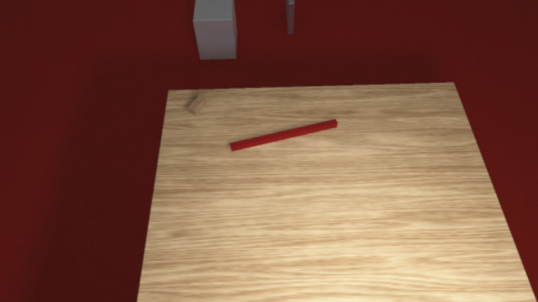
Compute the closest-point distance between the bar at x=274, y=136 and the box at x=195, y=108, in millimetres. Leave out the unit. 128
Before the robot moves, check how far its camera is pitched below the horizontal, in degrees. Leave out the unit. 55
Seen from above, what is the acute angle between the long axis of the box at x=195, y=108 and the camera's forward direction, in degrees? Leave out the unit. 32
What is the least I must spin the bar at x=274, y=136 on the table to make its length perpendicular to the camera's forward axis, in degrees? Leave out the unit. 16
